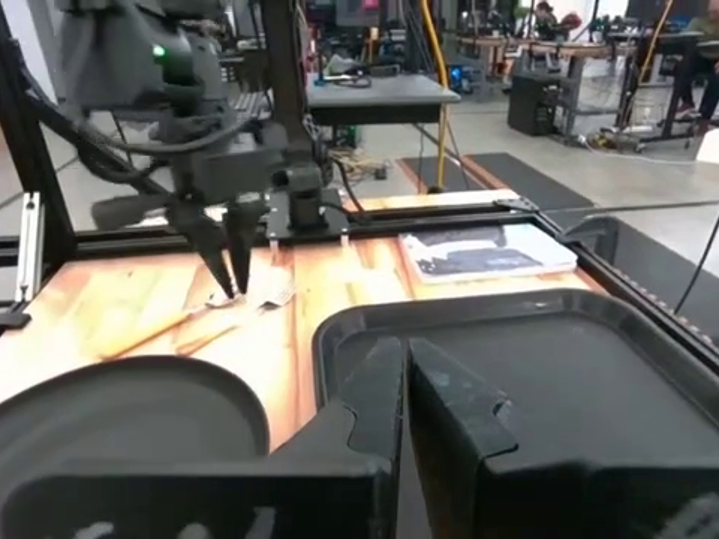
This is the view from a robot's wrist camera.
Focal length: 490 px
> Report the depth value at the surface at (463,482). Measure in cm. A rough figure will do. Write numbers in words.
Six centimetres
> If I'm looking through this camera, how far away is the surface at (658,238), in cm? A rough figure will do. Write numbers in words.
Two hundred sixty-two centimetres
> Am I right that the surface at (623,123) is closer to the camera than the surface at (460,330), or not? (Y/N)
N
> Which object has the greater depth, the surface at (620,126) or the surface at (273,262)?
The surface at (620,126)
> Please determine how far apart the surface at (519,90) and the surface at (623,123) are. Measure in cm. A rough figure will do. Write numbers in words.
One hundred one centimetres
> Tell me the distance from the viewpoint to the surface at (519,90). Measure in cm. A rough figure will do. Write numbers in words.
Four hundred sixty-six centimetres
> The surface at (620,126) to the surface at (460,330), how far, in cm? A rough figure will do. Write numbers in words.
Four hundred forty-seven centimetres
